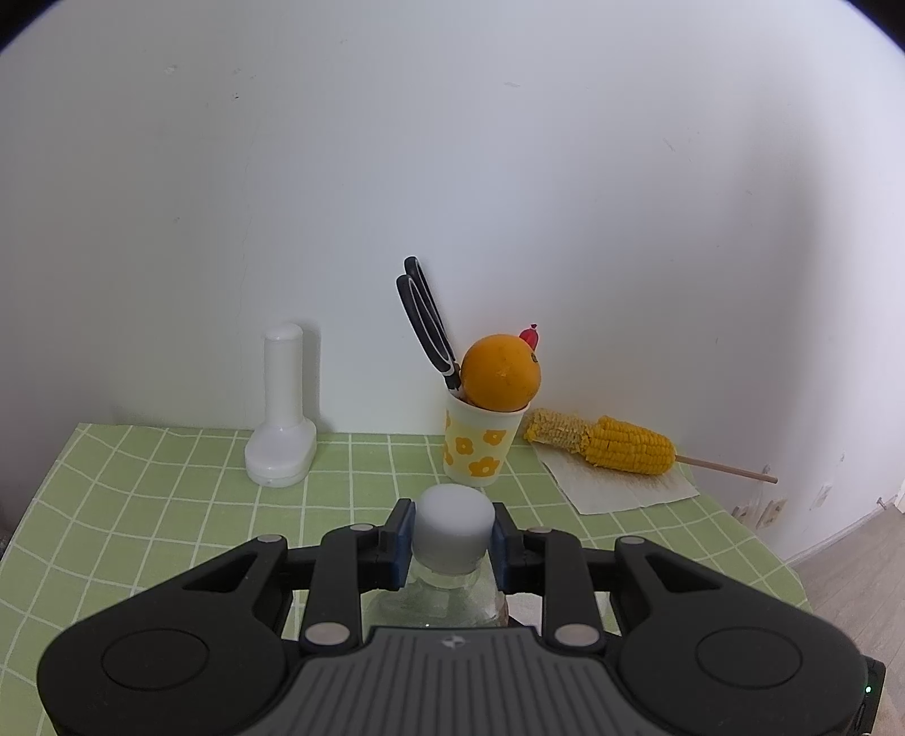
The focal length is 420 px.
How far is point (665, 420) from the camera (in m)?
0.49
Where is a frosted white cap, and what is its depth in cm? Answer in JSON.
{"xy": [453, 517], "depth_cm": 12.4}
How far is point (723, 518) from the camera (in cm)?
36.1
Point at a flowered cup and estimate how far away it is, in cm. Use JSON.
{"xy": [479, 438], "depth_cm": 34.2}
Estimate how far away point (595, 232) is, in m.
0.36
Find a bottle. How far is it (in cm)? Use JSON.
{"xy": [451, 586], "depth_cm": 13.4}
